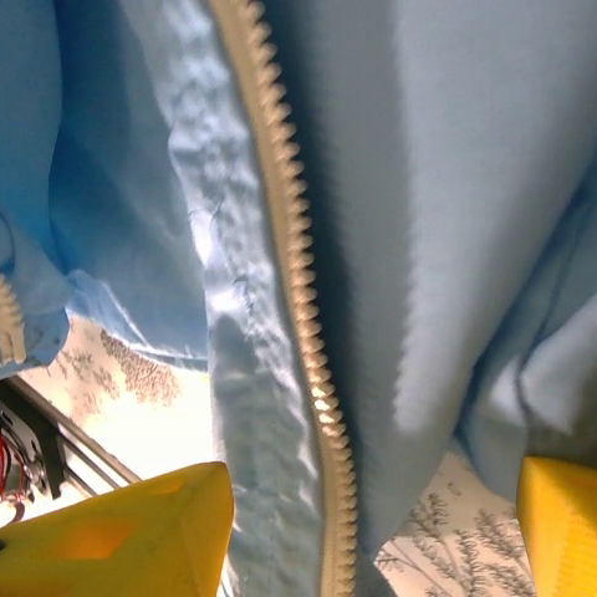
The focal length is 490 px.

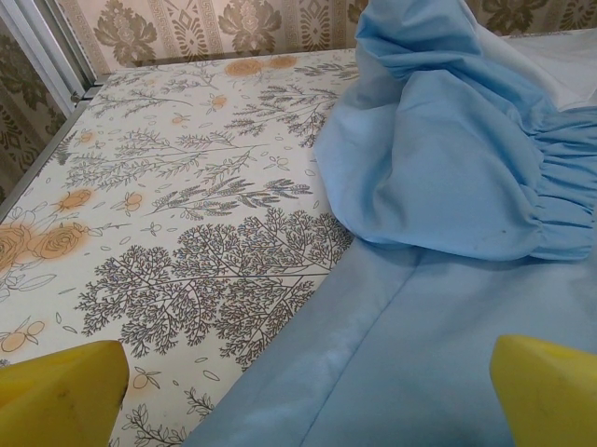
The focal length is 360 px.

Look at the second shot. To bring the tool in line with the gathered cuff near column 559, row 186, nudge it right.
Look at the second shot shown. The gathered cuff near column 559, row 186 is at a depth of 16.6 centimeters.
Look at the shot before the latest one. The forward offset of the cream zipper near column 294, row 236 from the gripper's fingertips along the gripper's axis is 2.0 centimeters.
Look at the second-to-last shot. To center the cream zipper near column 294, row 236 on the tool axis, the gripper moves 1.5 centimeters left and 4.3 centimeters up.
